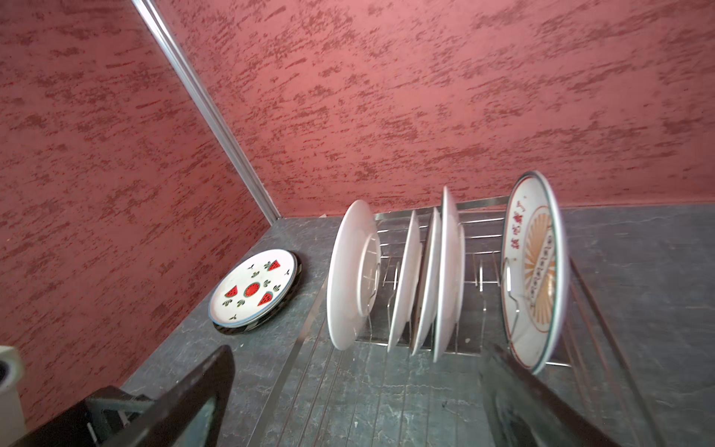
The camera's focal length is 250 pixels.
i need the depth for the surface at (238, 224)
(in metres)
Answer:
0.835
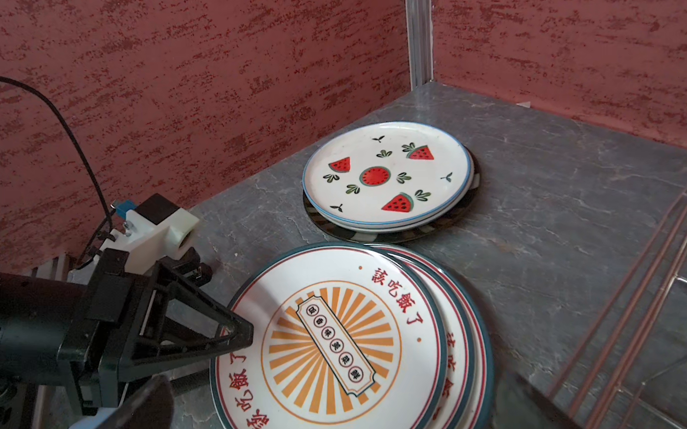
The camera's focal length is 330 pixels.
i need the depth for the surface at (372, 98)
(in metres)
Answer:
0.696
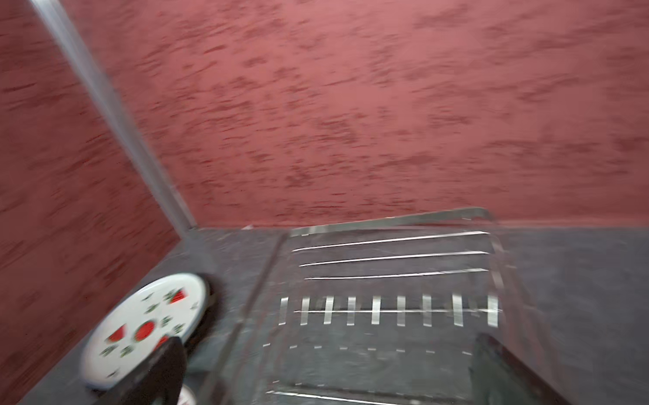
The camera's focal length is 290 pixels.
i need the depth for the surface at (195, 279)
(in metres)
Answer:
0.580
